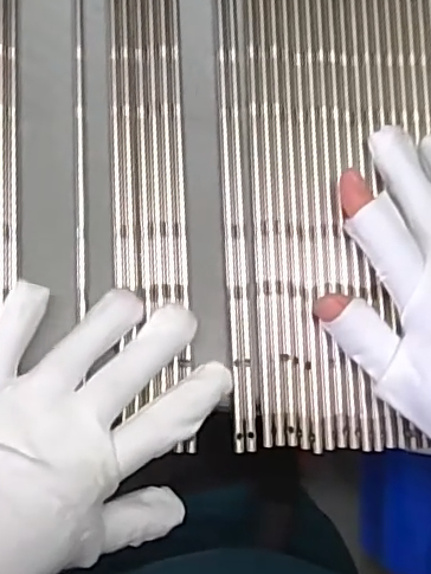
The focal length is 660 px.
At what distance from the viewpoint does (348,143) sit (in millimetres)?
346

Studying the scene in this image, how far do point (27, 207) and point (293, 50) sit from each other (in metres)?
0.157

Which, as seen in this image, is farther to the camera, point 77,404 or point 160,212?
point 160,212

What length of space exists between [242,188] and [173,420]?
0.396 ft

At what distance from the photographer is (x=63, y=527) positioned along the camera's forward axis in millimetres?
265

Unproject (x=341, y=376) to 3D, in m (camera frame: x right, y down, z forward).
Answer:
(0.060, 0.044, 0.330)

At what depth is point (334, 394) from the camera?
1.077ft

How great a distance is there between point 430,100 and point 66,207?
7.64 inches

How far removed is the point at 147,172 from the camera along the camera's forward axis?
328 mm

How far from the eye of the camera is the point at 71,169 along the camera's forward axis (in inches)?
12.77

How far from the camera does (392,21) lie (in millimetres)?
358

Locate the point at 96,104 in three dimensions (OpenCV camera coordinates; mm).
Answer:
(-60, -91, 330)

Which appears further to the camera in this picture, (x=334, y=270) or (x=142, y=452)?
(x=334, y=270)

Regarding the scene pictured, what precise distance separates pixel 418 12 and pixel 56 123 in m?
0.196

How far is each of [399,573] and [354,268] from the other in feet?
2.504

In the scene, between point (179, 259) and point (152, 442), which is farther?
point (179, 259)

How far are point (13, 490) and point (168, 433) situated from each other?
0.071 m

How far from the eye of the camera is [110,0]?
0.337 meters

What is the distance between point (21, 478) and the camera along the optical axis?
0.259 meters

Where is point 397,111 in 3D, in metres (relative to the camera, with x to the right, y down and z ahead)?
(0.091, -0.089, 0.352)

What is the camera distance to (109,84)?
13.06 inches
